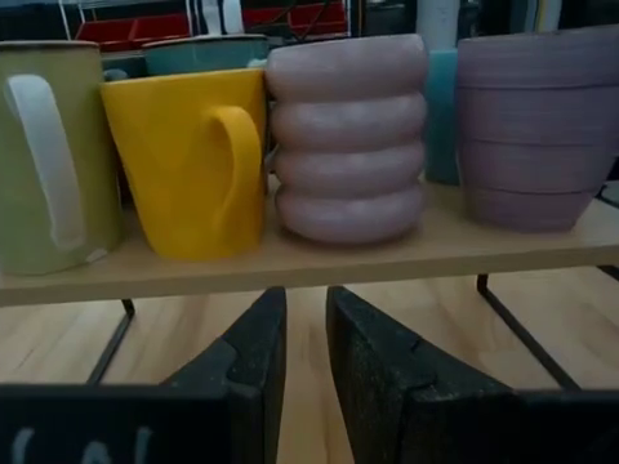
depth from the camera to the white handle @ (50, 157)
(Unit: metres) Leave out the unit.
0.190
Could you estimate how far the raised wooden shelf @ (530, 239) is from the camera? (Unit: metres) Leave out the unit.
0.241
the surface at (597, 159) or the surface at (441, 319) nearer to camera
surface at (597, 159)
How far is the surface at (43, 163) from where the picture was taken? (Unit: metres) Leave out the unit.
0.189
